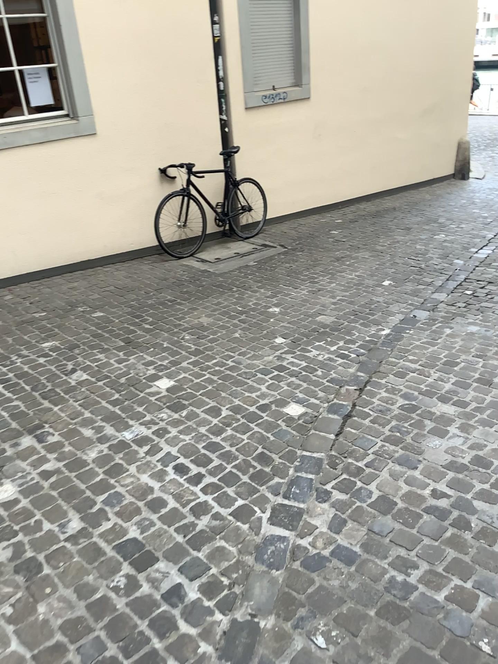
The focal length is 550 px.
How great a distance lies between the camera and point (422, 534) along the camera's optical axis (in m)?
2.01

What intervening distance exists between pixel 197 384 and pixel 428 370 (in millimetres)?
1353

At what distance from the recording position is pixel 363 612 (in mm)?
1729

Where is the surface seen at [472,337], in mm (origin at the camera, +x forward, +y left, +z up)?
(3666, -1487, -83)

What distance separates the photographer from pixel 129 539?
2068mm

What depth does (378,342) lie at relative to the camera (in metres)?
3.66

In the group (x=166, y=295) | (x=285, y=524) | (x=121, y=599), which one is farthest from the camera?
(x=166, y=295)

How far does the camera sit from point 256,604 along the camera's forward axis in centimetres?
179

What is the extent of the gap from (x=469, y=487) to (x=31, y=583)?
1685 millimetres

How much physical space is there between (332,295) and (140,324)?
1.58 m

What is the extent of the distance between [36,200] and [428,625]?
14.8 feet

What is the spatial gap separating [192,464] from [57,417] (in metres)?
0.85

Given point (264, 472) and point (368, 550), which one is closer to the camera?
point (368, 550)

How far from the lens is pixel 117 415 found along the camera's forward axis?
114 inches

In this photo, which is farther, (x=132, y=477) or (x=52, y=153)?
(x=52, y=153)

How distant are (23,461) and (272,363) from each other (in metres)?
1.51

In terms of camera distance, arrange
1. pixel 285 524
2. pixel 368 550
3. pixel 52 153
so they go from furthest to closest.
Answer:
pixel 52 153 → pixel 285 524 → pixel 368 550

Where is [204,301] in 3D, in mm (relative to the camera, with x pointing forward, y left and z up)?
(4477, 348, 193)

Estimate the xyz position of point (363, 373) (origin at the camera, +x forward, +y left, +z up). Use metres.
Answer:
(3.25, -0.68, -0.29)

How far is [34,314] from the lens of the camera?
4227 mm

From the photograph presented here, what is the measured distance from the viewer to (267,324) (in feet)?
13.1

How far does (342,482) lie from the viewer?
232 centimetres

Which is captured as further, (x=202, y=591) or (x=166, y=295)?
(x=166, y=295)
